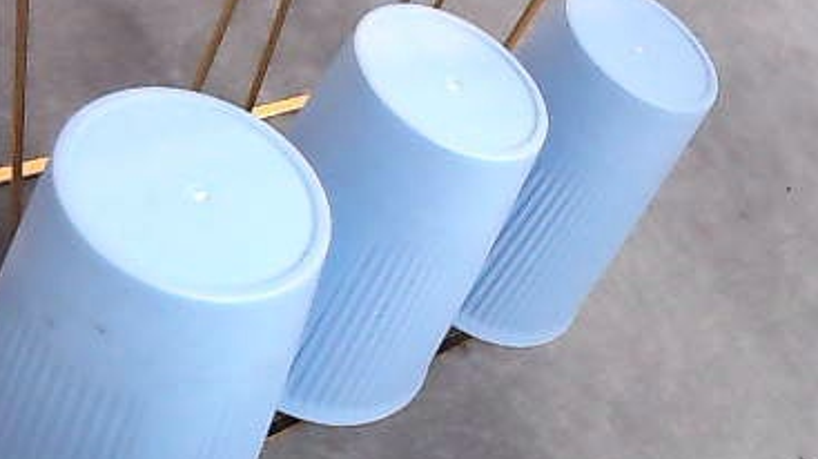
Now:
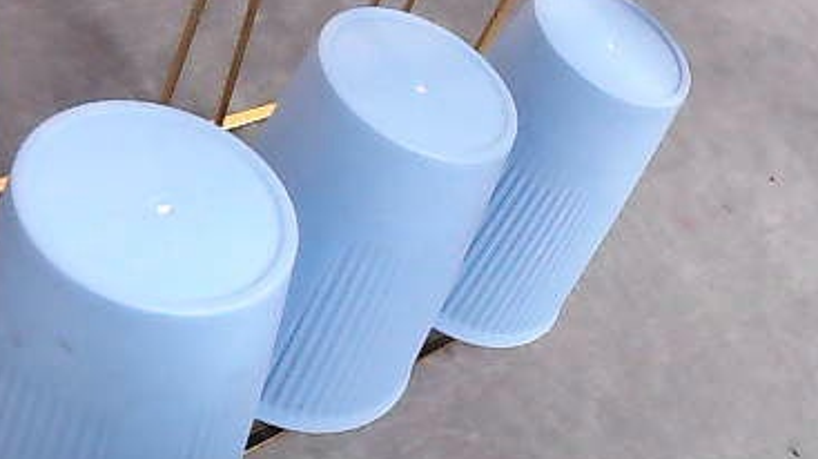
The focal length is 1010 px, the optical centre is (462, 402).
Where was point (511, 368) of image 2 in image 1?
[526, 368]
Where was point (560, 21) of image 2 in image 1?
[591, 23]
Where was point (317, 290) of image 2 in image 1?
[342, 283]
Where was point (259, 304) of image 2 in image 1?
[293, 291]
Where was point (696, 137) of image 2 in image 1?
[715, 144]
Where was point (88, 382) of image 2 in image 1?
[119, 364]
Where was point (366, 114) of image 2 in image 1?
[399, 109]
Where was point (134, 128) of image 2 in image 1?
[173, 114]
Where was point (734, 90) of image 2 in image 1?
[753, 99]
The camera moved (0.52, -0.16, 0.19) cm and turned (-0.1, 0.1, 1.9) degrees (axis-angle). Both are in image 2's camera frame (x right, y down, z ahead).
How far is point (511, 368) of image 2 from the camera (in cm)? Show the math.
Match in image 1: (526, 368)
Lens distortion: small
Without the rotation = (526, 368) rotated by (0.1, -0.1, -1.9) degrees = (523, 364)
Disparity in x = 523 - 511 = 12 px
Pixels from centre = 523 - 462 = 61 px
Depth = (focal length * move right - pixels from centre * move ahead) / disparity = (1010 * 0.52 - 61 * 0.19) / 12 = (525.2 - 11.59) / 12 = 513.61 / 12 = 42.8 cm
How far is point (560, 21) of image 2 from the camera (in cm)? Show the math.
Match in image 1: (591, 23)
Lens distortion: small
Without the rotation = (591, 23) rotated by (0.1, -0.1, -1.9) degrees = (577, 17)
Disparity in x = 577 - 560 = 17 px
Pixels from centre = 577 - 462 = 115 px
Depth = (focal length * move right - pixels from centre * move ahead) / disparity = (1010 * 0.52 - 115 * 0.19) / 17 = (525.2 - 21.85) / 17 = 503.35 / 17 = 29.6 cm
